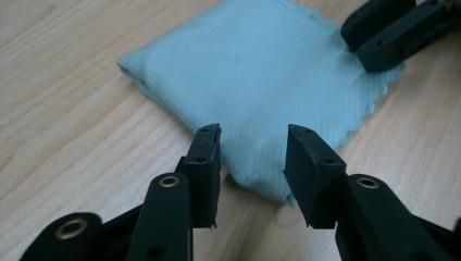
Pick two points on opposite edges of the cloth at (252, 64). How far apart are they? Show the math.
Real size: about 12.3 cm
Endpoints: (196, 16), (344, 143)
Size in the image = sqrt((344 - 196)^2 + (143 - 16)^2) = 195 px
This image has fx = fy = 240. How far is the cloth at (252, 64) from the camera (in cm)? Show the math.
Distance = focal length * real size / size in the image = 240 * 12.3 / 195 = 15.1 cm
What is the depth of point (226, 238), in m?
0.106
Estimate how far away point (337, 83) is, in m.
0.143
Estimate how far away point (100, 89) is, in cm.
14.4
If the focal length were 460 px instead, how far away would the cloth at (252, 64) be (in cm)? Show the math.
Distance = focal length * real size / size in the image = 460 * 12.3 / 195 = 29.0 cm
